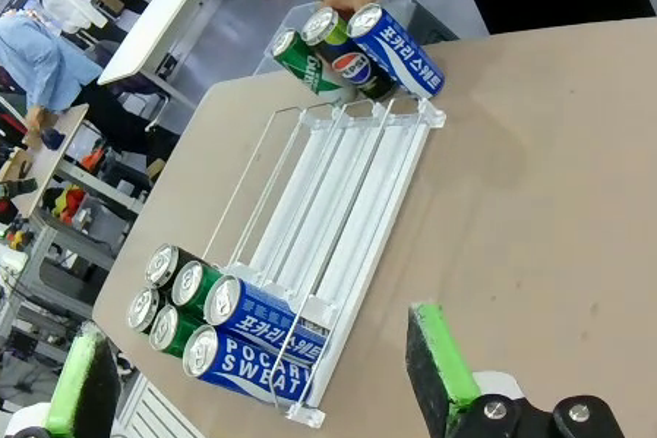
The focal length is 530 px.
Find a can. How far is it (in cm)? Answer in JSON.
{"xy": [376, 30], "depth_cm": 57.9}
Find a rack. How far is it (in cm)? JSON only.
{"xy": [321, 220], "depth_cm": 66.5}
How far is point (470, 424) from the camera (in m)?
0.09
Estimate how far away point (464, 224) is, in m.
0.51
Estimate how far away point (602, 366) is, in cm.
34.5
